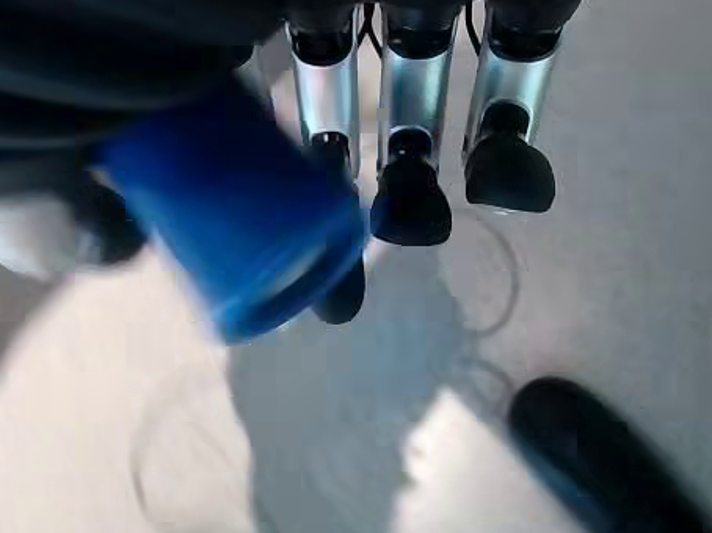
closest to lens, point 294,170 or point 209,480: Point 294,170
closest to lens, point 173,436 or point 623,497: Point 623,497
point 515,253 distance from lens: 36.8 centimeters
point 515,253 / point 173,436 distance: 30.0 centimeters
